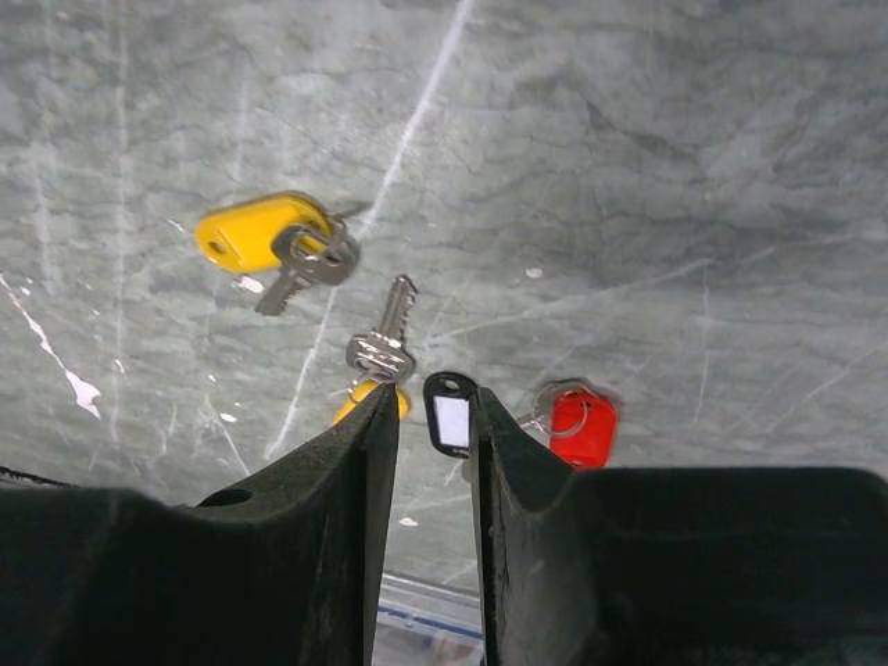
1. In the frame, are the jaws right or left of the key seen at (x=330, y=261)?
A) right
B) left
A) right
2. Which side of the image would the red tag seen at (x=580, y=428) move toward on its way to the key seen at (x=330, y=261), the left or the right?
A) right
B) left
B) left
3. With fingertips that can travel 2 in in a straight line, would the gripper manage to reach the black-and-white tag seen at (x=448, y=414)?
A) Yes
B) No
B) No
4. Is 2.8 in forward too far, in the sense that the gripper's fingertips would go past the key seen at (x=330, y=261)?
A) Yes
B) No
A) Yes
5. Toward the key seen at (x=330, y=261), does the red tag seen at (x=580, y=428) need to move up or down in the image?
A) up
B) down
A) up
